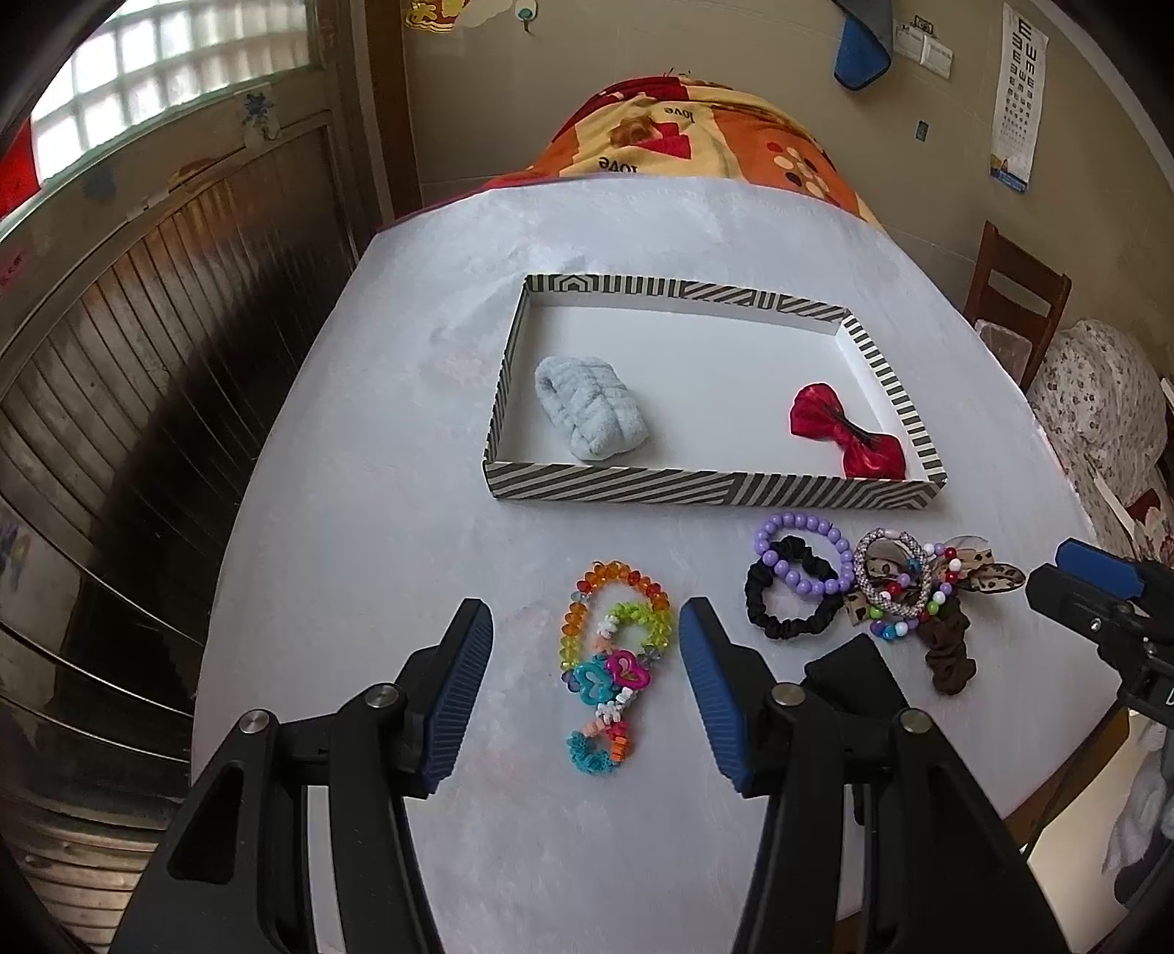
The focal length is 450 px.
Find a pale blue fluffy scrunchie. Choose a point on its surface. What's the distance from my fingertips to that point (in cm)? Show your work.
Where the fingertips would meet: pixel (586, 609), depth ≈ 13.1 cm
Pale blue fluffy scrunchie: pixel (585, 398), depth ≈ 28.4 cm
Forward = object depth − fingertip depth = 28.4 − 13.1 = 15.3 cm
Right of the fingertips ≈ -0.1 cm
Down from the fingertips ≈ -9.4 cm
Total distance = √(forward² + right² + down²) = √(15.3² + (-0.1)² + (-9.4)²) = 18.0 cm
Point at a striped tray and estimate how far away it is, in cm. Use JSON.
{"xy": [511, 478], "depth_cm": 26.2}
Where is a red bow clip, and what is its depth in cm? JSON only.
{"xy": [817, 412], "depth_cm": 31.9}
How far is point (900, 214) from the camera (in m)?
0.686
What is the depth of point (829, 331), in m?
0.408
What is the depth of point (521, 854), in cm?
16.5
